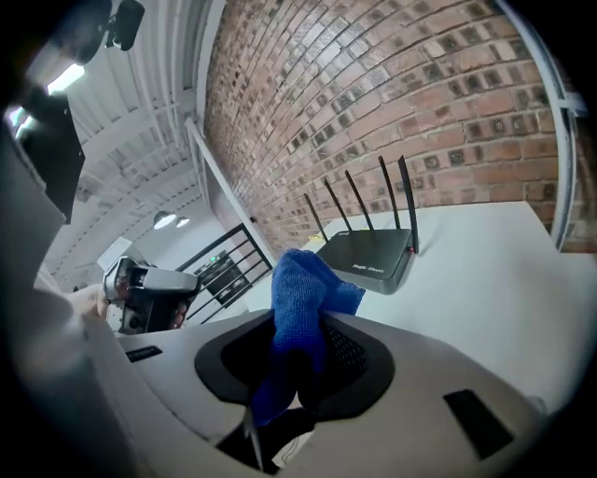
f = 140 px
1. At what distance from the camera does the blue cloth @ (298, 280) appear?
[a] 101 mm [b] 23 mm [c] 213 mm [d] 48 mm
a
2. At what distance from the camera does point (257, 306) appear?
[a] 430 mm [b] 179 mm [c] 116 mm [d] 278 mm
a
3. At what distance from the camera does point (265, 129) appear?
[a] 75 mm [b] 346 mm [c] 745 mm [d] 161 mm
c
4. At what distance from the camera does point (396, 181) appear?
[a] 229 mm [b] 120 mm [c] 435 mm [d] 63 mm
c
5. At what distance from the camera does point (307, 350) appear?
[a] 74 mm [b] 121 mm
a
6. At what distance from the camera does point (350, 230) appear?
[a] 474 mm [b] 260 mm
a
